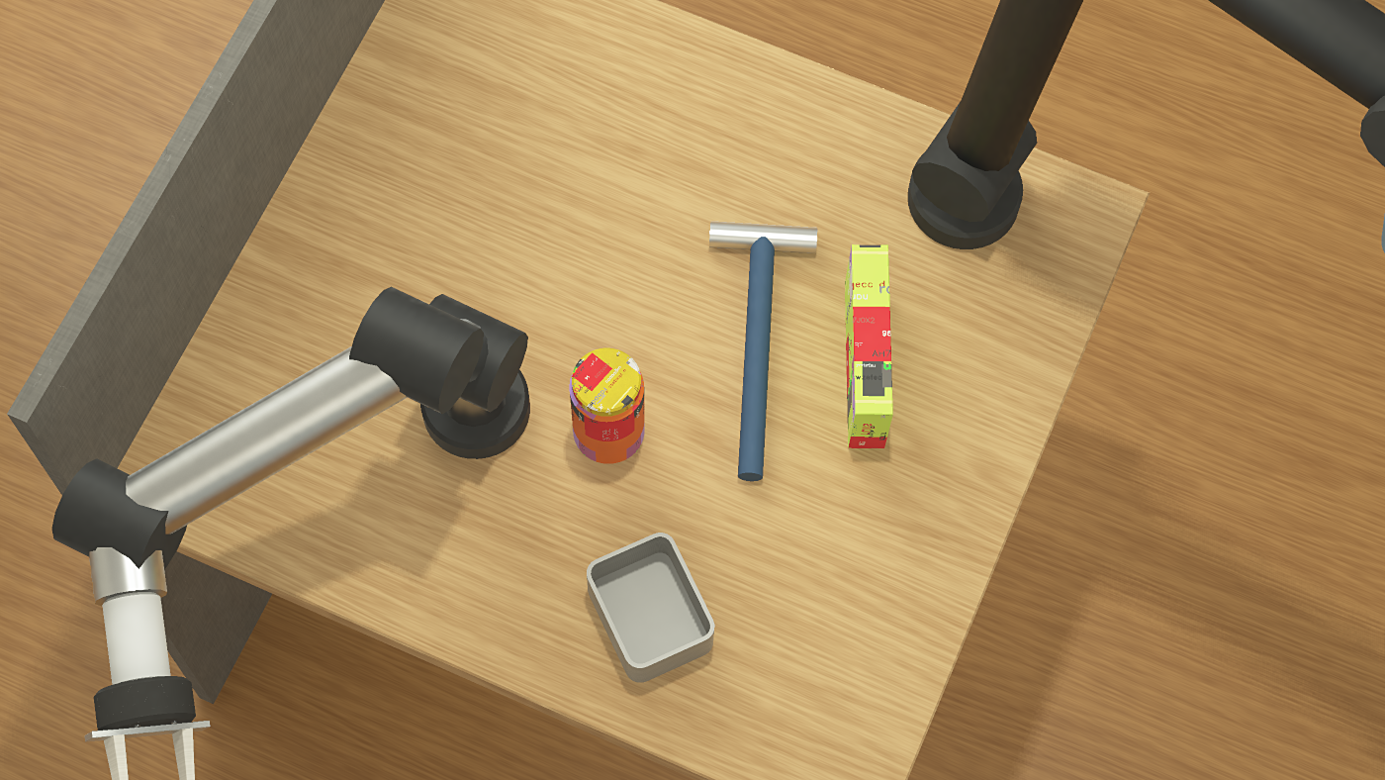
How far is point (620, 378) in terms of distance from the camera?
7.407ft

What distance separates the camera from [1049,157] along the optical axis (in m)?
2.51

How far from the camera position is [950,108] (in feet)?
10.98

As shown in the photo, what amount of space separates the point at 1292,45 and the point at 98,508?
1.08 m

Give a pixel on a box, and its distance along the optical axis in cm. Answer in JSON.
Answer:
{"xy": [868, 346], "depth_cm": 232.5}

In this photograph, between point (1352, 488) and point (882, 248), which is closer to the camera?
point (882, 248)

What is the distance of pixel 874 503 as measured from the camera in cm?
236.3

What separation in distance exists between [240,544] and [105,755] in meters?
0.77

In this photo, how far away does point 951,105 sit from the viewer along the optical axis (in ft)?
10.99

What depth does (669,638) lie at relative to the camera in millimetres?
2303

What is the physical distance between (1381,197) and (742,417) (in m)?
1.33

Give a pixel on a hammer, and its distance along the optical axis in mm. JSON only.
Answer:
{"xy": [758, 323], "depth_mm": 2407}

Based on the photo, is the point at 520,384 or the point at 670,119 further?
the point at 670,119

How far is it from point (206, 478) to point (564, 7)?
29.38 inches

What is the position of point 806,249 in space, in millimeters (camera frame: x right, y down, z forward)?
(117, -144, 2449)

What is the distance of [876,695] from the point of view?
2.29 metres

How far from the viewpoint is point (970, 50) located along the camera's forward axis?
133.17 inches

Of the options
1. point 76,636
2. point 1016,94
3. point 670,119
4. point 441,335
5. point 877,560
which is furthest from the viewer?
point 76,636

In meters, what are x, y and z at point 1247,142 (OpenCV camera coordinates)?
(0.777, -0.347, 3.334)
